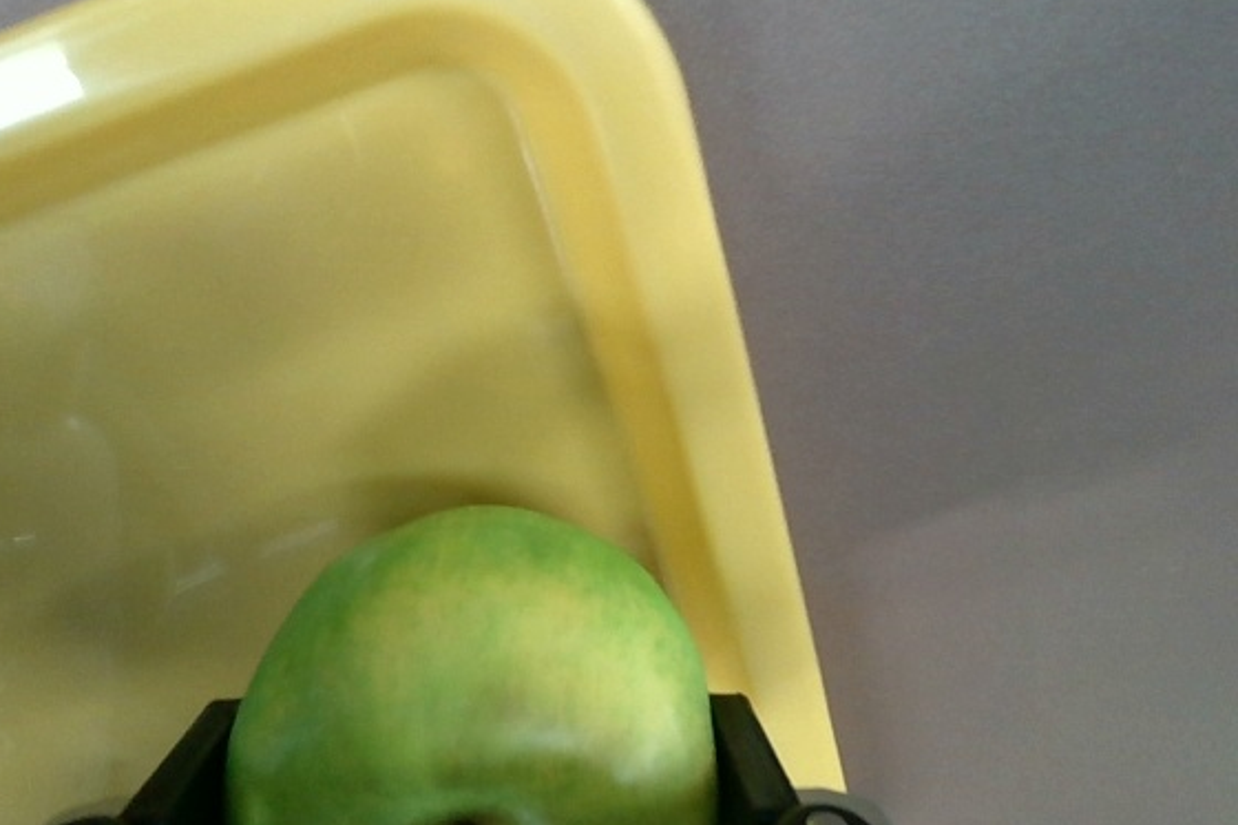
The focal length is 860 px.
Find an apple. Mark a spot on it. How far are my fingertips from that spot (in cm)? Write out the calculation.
Where the fingertips would meet: at (479, 719), depth: about 16.4 cm
Apple: at (474, 726), depth: about 11.7 cm
Ahead = object depth - fingertip depth = 11.7 - 16.4 = -4.7 cm
Right of the fingertips: about 0.2 cm
Down from the fingertips: about -1.6 cm
Distance = sqrt(ahead^2 + right^2 + down^2) = sqrt((-4.7)^2 + 0.2^2 + (-1.6)^2) = 5.0 cm
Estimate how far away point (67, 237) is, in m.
0.15
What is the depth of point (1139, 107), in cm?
15.0
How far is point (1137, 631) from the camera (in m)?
0.21
